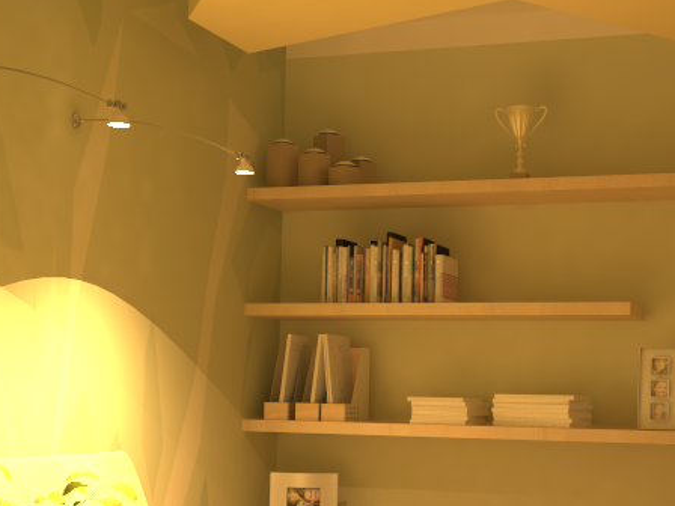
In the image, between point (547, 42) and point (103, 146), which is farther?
point (547, 42)

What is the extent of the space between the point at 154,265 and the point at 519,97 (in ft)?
4.74

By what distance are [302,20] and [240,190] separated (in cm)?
84

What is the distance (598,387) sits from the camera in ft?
14.6

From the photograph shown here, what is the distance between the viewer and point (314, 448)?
4.80m

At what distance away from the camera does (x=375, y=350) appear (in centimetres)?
476

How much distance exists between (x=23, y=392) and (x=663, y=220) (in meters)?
2.19

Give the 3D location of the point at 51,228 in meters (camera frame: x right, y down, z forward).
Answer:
(-0.75, -0.06, 3.56)

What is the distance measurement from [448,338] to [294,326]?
0.59 meters

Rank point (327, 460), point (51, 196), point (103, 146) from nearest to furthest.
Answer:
point (51, 196) → point (103, 146) → point (327, 460)

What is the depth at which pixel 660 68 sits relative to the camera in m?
4.49

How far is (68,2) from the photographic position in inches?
145

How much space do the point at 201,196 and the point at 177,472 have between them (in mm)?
889

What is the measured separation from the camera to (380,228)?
15.8 feet

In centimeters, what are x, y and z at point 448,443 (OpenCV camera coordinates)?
(39, 67, 462)

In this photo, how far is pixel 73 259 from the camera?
3652 mm

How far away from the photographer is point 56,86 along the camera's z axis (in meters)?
3.61

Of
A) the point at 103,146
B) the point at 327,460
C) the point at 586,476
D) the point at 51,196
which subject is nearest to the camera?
the point at 51,196

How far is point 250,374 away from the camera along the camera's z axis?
15.3 feet

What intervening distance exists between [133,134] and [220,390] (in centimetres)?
96

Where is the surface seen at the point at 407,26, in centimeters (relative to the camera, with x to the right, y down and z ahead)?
(25, -80, 485)

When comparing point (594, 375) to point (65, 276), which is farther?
point (594, 375)
